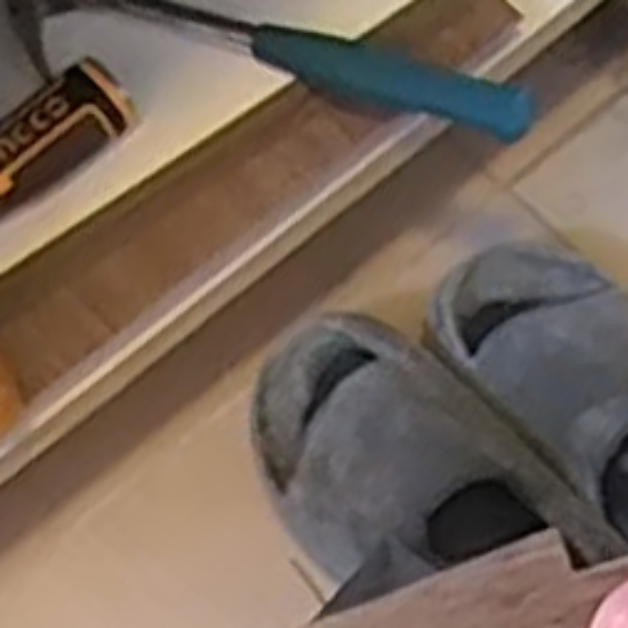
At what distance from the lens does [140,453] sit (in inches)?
32.75

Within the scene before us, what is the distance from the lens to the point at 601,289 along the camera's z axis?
80.3cm

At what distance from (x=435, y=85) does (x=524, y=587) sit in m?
0.49

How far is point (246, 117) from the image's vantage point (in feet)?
2.32

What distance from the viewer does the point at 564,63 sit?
0.92 metres

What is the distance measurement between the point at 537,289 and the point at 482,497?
6.22 inches

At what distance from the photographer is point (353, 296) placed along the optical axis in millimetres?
874

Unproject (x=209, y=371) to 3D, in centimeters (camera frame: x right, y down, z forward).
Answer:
(-5.6, 3.1, 84.1)

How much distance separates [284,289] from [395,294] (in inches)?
2.49

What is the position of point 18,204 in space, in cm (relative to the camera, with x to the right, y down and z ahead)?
(-12.9, -4.8, 69.2)

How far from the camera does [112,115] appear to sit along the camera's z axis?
0.69 m

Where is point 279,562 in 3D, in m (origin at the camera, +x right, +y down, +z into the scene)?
(-0.018, 0.132, 0.830)

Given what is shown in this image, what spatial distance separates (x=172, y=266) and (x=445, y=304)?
0.17m

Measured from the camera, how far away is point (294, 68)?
0.70 m

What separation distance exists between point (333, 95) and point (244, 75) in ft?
0.14

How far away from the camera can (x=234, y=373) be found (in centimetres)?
84.1

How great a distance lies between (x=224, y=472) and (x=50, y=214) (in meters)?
0.20

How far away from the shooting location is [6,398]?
0.65 metres
